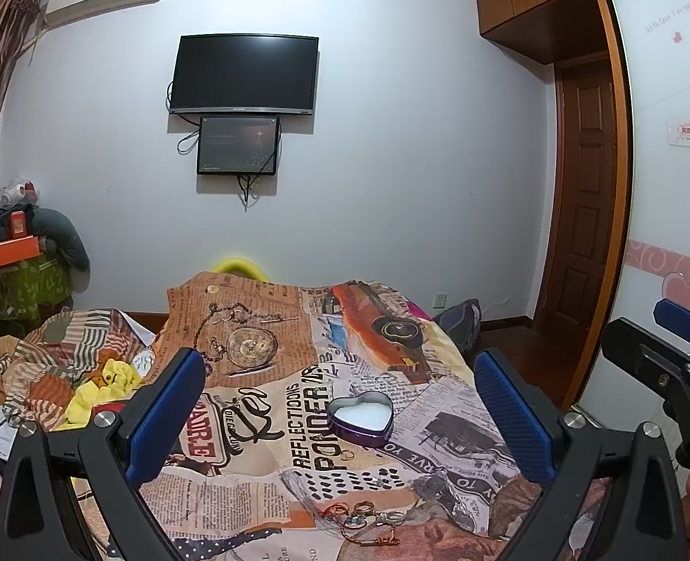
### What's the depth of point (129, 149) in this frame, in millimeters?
1284 millimeters

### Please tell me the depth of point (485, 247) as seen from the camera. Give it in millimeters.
1966 millimeters

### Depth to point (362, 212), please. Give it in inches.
66.8 inches

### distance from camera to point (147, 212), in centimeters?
141.2 centimeters

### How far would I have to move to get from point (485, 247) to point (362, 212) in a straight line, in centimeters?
88.9 centimeters

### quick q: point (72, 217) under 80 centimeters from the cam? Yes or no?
no

